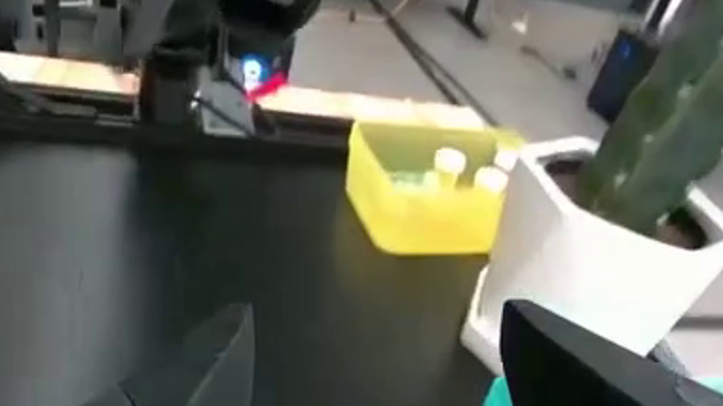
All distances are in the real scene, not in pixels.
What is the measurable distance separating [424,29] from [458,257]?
3642mm

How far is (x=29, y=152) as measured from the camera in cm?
50.9

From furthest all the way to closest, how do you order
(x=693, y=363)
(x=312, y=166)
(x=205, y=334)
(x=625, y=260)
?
(x=693, y=363)
(x=312, y=166)
(x=625, y=260)
(x=205, y=334)

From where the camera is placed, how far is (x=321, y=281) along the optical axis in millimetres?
462

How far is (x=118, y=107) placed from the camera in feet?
1.934

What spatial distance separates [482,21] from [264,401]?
4.360 m

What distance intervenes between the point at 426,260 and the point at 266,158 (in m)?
0.188

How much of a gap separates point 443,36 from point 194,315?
3.759m

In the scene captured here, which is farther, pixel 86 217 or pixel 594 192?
pixel 86 217

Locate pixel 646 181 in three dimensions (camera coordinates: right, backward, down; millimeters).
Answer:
(163, -363, -12)

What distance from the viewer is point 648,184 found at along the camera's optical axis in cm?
36.3

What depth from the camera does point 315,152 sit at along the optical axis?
0.616 metres

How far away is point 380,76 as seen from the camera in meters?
3.118

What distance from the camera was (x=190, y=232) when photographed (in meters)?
0.473

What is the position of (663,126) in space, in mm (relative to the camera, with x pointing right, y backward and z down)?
(165, -348, -42)

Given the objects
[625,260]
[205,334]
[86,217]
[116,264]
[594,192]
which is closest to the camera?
[205,334]

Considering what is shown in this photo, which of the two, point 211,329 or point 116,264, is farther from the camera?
point 116,264

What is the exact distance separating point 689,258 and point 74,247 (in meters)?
0.392

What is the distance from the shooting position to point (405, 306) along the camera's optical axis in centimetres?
46.2

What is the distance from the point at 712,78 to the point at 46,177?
1.526 feet

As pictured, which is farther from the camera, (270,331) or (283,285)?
(283,285)

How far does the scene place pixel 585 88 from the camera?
3.678 m

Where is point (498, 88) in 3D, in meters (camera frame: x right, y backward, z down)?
(0.729, -3.396, -0.614)
